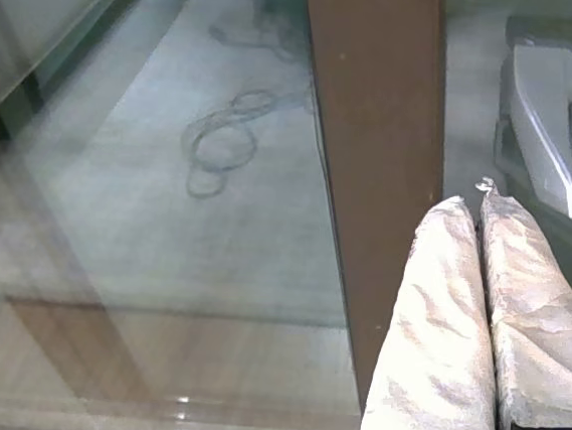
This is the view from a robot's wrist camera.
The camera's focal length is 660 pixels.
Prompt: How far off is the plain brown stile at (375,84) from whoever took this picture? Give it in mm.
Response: 403

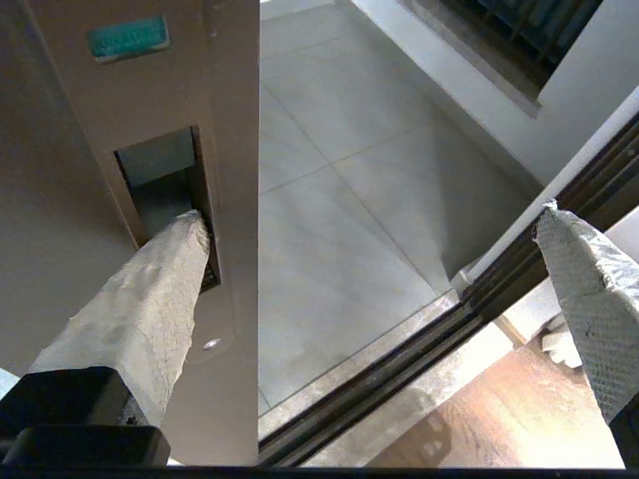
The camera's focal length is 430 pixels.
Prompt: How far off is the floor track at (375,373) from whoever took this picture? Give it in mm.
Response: 1193

